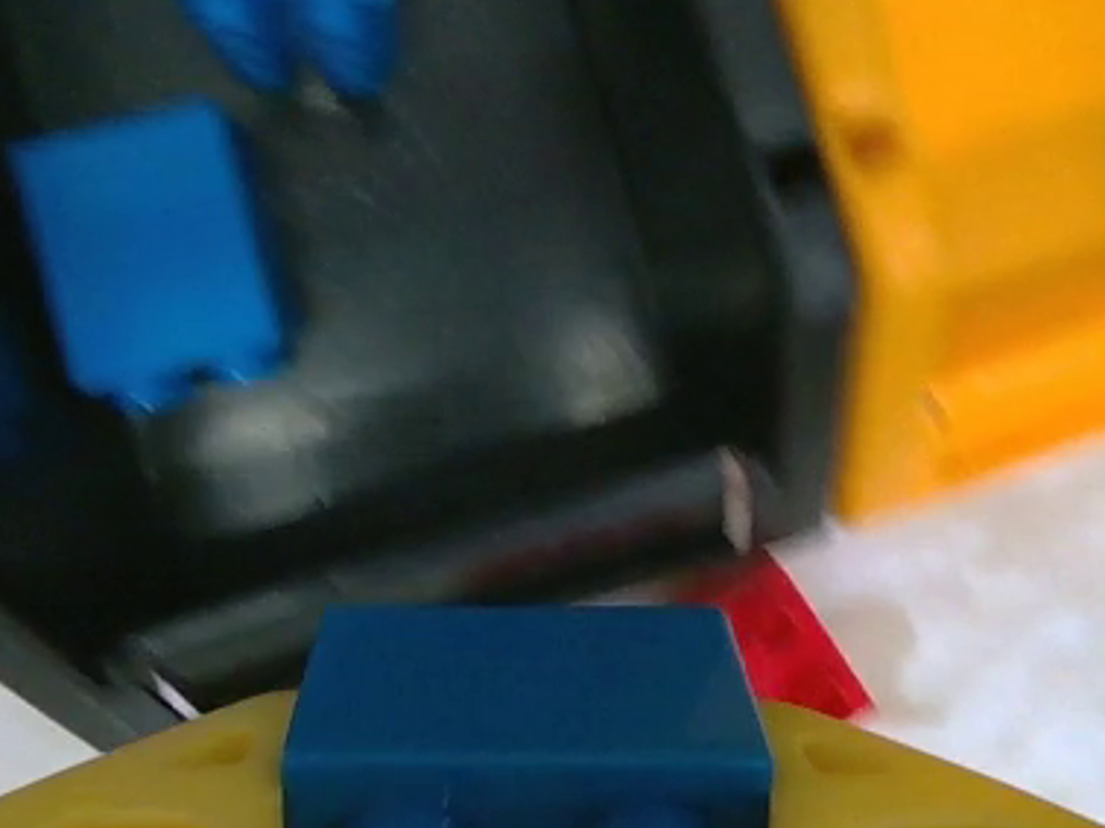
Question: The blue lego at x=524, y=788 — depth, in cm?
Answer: 7.1

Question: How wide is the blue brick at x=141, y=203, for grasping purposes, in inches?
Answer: 1.3

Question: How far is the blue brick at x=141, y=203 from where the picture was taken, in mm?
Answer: 175

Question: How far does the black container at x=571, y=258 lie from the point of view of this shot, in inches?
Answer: 8.3

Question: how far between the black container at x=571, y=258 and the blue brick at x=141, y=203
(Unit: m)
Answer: 0.076

